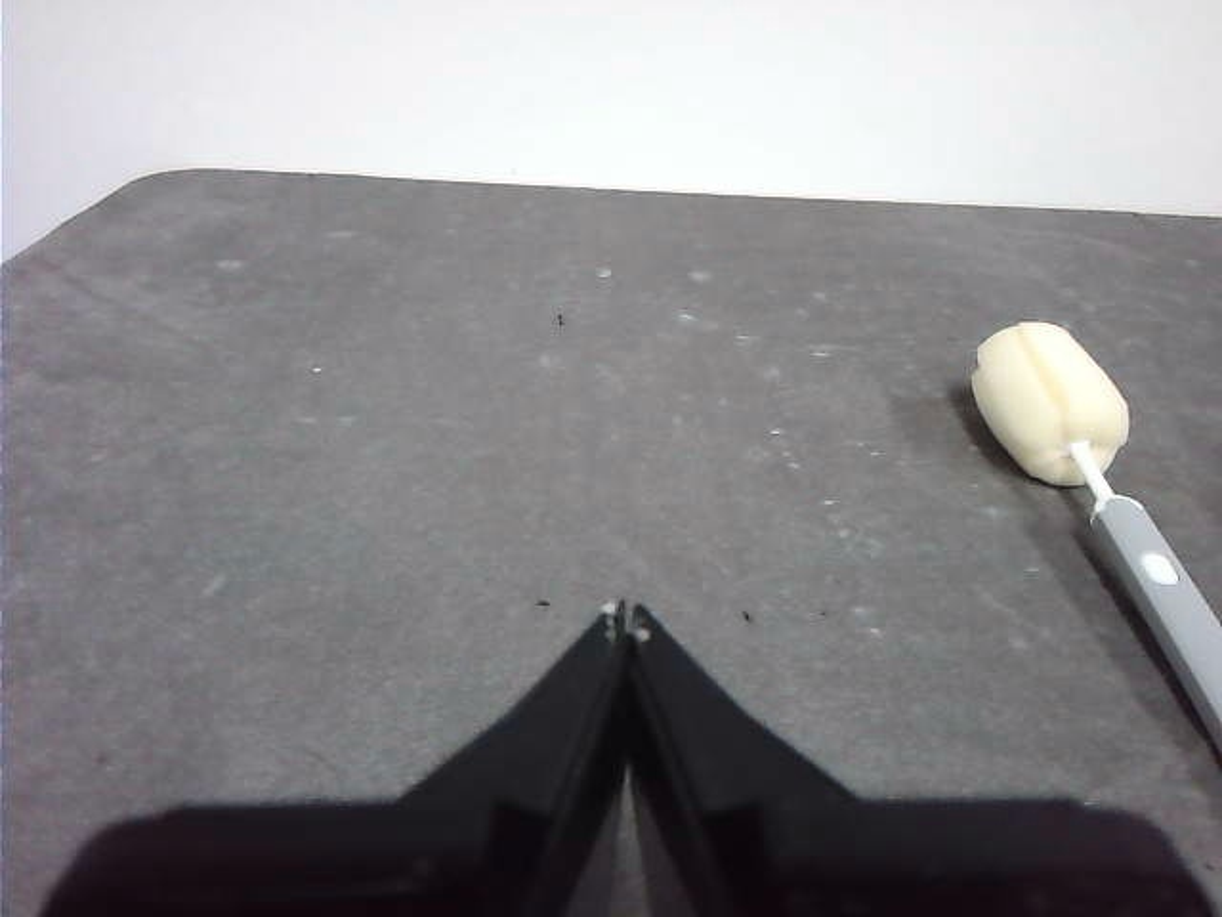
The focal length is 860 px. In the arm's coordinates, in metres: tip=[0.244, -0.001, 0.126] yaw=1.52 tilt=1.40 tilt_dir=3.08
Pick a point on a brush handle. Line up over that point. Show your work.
Brush handle: pixel (1177, 612)
Spot straight below the gripper: below the image
Error right in the image ~ 0.194 m
Error up in the image ~ 0.139 m
Image right, in the arm's axes = (cos(yaw), sin(yaw)) = (cos(1.52), sin(1.52)) = (0.051, 0.999)
Image up, in the arm's axes = (-sin(yaw), cos(yaw)) = (-0.999, 0.051)
Move = error right * image right + error up * image up = 0.194 * (0.051, 0.999) + 0.139 * (-0.999, 0.051) = (-0.129, 0.201) m
Goal = tip + move = (0.244, -0.001) + (-0.129, 0.201) = (0.115, 0.200) m
Length of the move = sqrt((-0.129)**2 + 0.201**2) = 0.239 m
Lined up before the move (within 0.02 m)? 0.239 >= 0.02, so no
